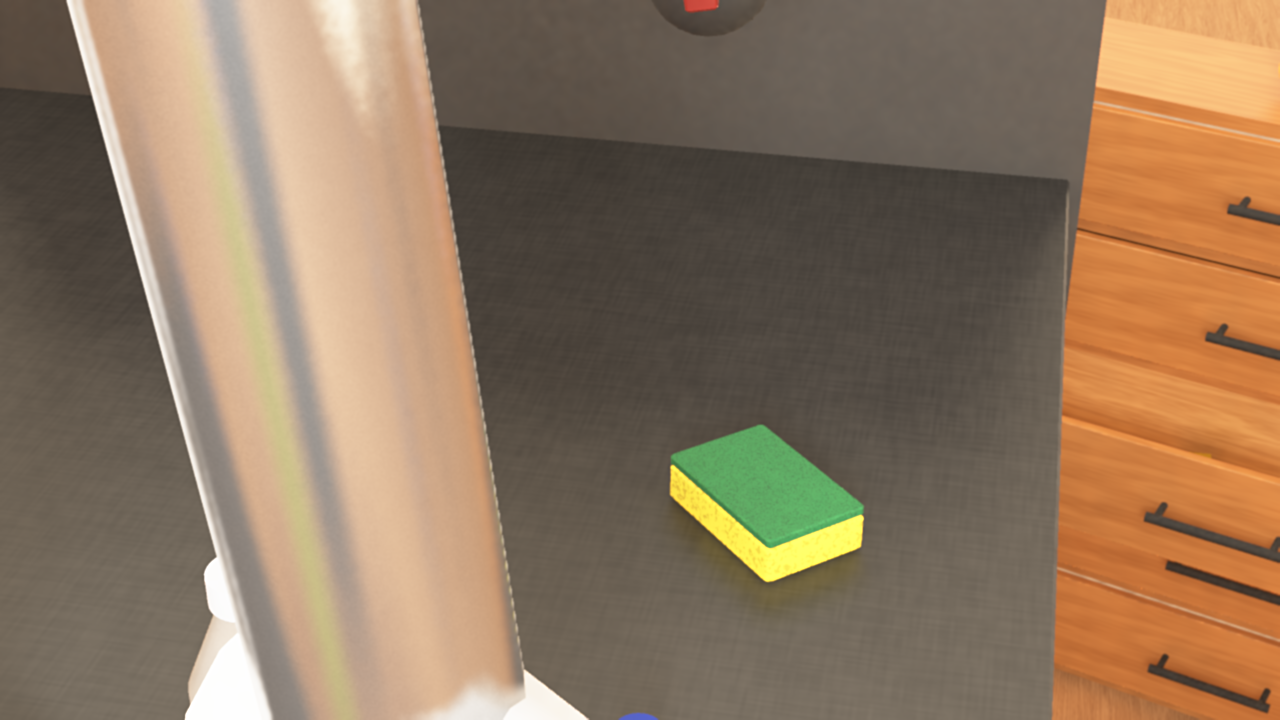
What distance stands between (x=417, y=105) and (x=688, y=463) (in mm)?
634

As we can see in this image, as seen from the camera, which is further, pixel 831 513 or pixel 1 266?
pixel 1 266

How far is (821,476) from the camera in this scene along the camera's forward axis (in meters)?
1.059

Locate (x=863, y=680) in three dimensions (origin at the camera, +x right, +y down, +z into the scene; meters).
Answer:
(0.111, 0.159, 0.954)

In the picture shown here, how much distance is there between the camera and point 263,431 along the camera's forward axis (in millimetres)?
472

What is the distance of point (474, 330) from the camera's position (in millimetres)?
1256

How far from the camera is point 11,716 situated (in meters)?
0.929

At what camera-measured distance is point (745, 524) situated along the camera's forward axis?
102.3cm

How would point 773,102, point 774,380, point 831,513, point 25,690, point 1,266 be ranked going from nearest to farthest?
1. point 25,690
2. point 831,513
3. point 774,380
4. point 1,266
5. point 773,102

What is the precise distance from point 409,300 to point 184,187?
6.2cm

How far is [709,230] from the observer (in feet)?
4.536

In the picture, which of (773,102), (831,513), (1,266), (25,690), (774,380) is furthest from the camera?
(773,102)

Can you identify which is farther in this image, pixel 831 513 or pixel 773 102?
pixel 773 102

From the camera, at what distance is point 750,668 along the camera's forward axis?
3.154 ft

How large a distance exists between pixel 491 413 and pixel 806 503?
227 mm

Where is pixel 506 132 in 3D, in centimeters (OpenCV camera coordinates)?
(-10.6, -18.1, 153.2)

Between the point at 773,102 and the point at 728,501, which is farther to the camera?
the point at 773,102

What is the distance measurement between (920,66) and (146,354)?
604 mm

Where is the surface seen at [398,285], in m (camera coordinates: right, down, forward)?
(-0.058, -0.018, 0.461)

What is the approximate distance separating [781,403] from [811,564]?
16.9 cm

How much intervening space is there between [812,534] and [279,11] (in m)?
0.657

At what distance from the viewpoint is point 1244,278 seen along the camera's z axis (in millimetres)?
1975

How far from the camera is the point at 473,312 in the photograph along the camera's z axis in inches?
50.28
